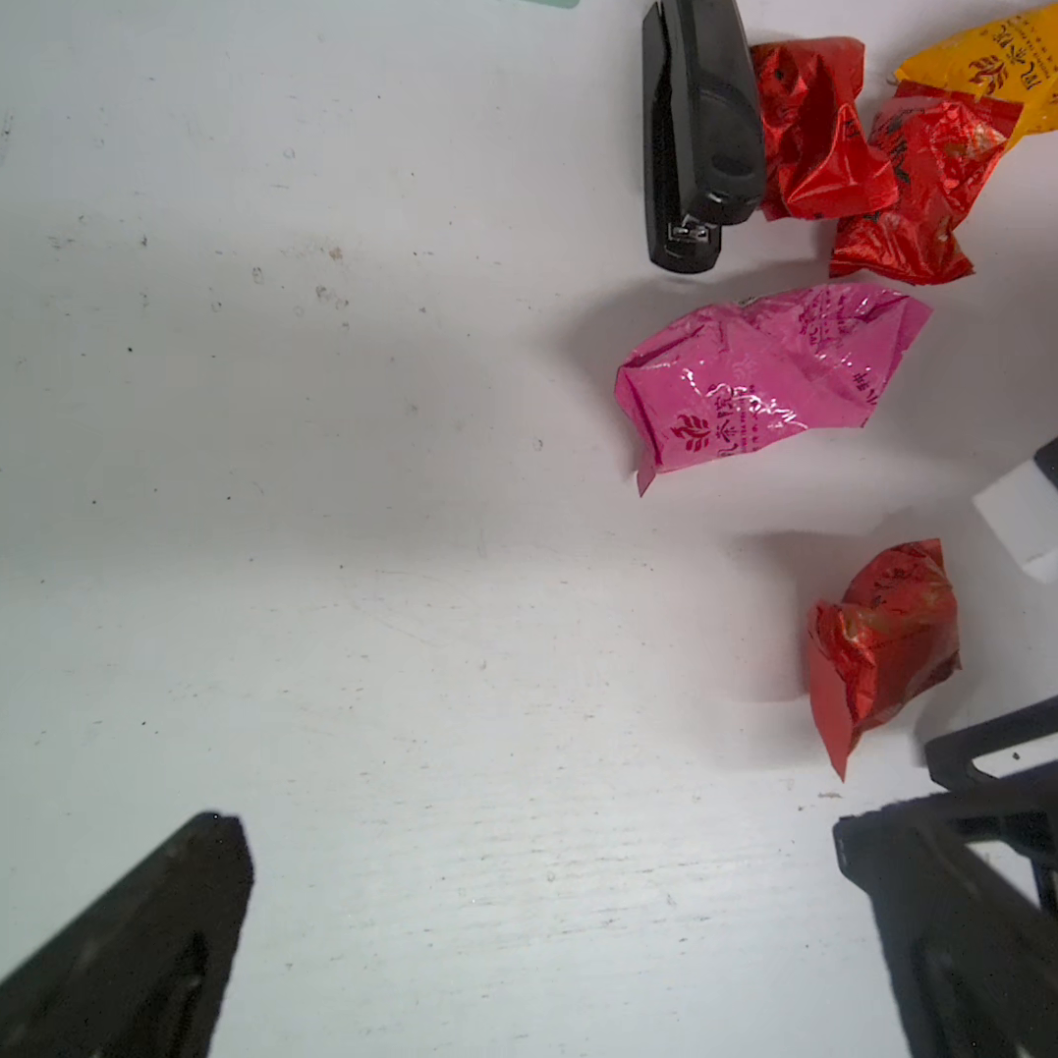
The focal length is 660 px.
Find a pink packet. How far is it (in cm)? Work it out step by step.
Pixel: (781, 364)
Edges: (753, 298), (795, 434)
Apparent span = sqrt((795 - 753)**2 + (434 - 298)**2) = 142 px
Actual span ~ 4.6 cm
Distance = focal length * actual span / apparent span = 660 * 4.6 / 142 = 21.4 cm
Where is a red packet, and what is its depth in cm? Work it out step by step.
Pixel: (885, 639)
Edges: (837, 604), (920, 692)
Apparent span = sqrt((920 - 837)**2 + (692 - 604)**2) = 121 px
Actual span ~ 4.0 cm
Distance = focal length * actual span / apparent span = 660 * 4.0 / 121 = 21.8 cm
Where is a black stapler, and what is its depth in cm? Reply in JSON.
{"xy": [696, 53], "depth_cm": 24.2}
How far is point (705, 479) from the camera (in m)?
0.263
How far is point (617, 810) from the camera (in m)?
0.238
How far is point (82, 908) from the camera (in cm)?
19.7
